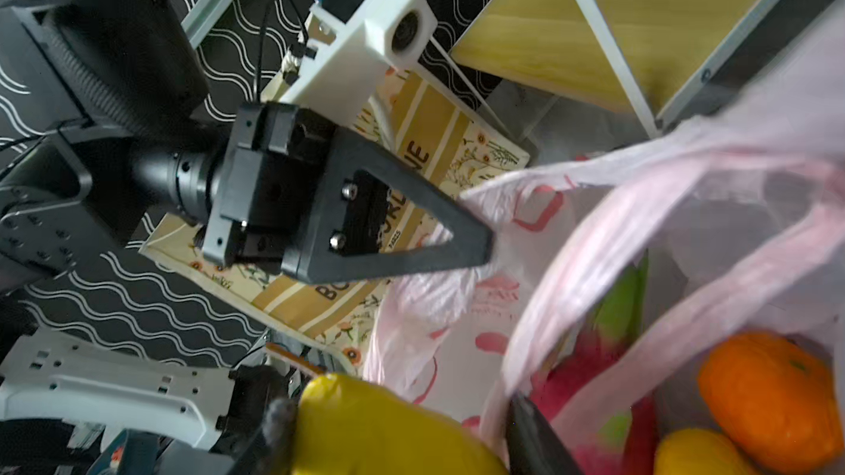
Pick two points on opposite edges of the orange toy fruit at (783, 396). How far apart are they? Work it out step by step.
Real span ≈ 6.6 cm
Edge pixels: (732, 440), (823, 362)
Apparent span = √((823 - 732)² + (440 - 362)²) = 120 px
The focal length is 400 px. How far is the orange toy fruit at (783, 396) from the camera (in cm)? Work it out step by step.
Distance from the camera = focal length · real span / apparent span = 400 · 6.6 / 120 = 22.0 cm
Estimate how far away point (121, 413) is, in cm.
37.7
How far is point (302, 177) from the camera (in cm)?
17.2
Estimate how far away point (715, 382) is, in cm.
25.2
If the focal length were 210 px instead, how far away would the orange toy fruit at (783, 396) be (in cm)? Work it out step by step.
Distance from the camera = focal length · real span / apparent span = 210 · 6.6 / 120 = 11.6 cm
